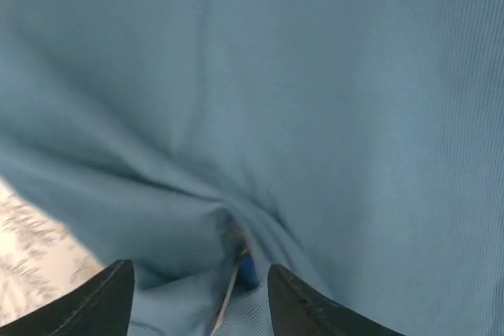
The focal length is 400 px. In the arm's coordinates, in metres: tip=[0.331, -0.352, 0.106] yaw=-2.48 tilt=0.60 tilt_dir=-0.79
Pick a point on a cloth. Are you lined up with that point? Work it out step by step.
Cloth: at (347, 116)
Spot straight below the gripper: (210, 223)
Gap right in the image ≈ 0.069 m
Gap up in the image ≈ 0.056 m
Image right, in the arm's axes = (cos(yaw), sin(yaw)) = (cos(-2.48), sin(-2.48)) = (-0.789, -0.614)
Image up, in the arm's axes = (-sin(yaw), cos(yaw)) = (0.614, -0.789)
Move = gap right × image right + gap up × image up = 0.069 × (-0.789, -0.614) + 0.056 × (0.614, -0.789) = (-0.020, -0.087) m
Target = tip + move = (0.331, -0.352) + (-0.020, -0.087) = (0.311, -0.439) m
Distance to move = √((-0.020)² + (-0.087)²) = 0.089 m
Lined up (within 0.02 m)? 0.089 ≥ 0.02, so no
